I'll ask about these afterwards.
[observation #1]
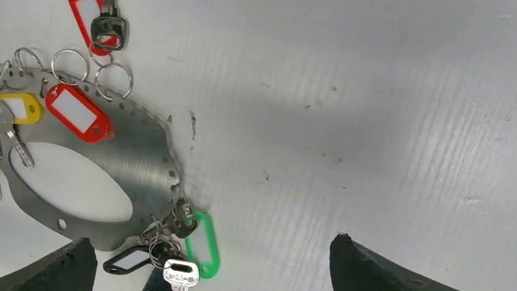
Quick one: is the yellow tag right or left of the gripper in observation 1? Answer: left
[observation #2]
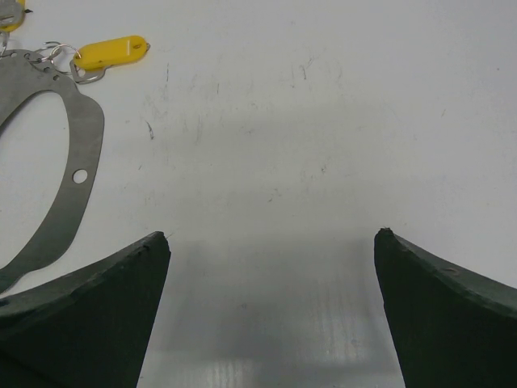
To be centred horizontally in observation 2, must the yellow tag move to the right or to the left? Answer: right
